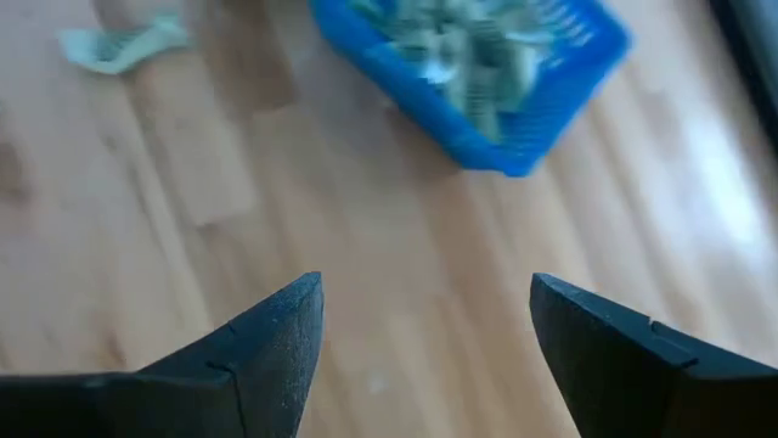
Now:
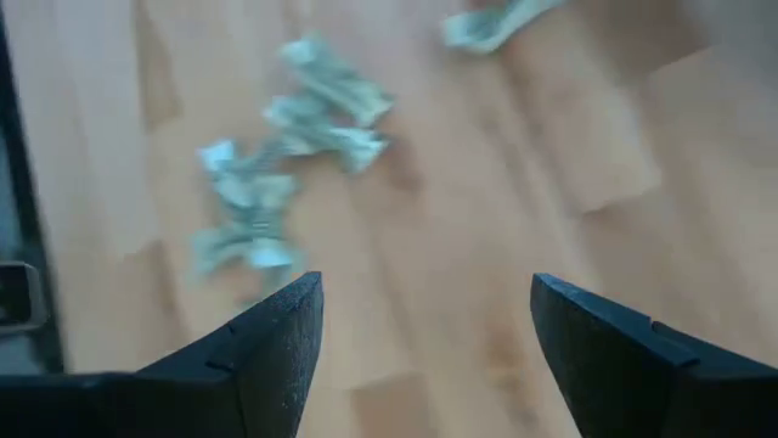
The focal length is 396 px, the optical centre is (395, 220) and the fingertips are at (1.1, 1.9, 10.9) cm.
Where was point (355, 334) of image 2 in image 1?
out of view
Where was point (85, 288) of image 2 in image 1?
out of view
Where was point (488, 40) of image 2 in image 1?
[108, 63]
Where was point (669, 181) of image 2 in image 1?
[266, 203]
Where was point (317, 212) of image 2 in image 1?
out of view
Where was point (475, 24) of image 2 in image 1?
[102, 47]
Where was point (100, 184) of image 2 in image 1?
out of view
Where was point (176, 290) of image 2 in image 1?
out of view
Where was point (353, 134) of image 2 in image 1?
out of view
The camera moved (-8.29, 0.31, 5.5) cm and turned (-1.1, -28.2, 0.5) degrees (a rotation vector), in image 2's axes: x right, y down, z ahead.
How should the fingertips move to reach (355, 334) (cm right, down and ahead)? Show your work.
Match in image 1: out of view, so can't triangulate
Depth ≈ 20.7 cm
Right of the camera = (x − centre x) × depth / focal length = (355 − 395) × 20.7 / 396 = -2.1 cm
Down from the camera = (y − centre y) × depth / focal length = (334 − 220) × 20.7 / 396 = 6.0 cm
From the fingertips = (right, down, depth) − fingertips = (-2.1, 6.0, 20.7) − (1.1, 1.9, 10.9) = (-3.2, 4.1, 9.8) cm
If I closed now, would that point be between the fingertips? no
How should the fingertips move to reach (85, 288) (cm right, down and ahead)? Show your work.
Match in image 1: out of view, so can't triangulate
Depth ≈ 26.1 cm
Right of the camera ≈ -20.8 cm
Down from the camera ≈ 4.6 cm
From the fingertips = (right, down, depth) − fingertips = (-20.8, 4.6, 26.1) − (1.1, 1.9, 10.9) = (-21.9, 2.7, 15.2) cm
If I closed now, would that point be between the fingertips? no
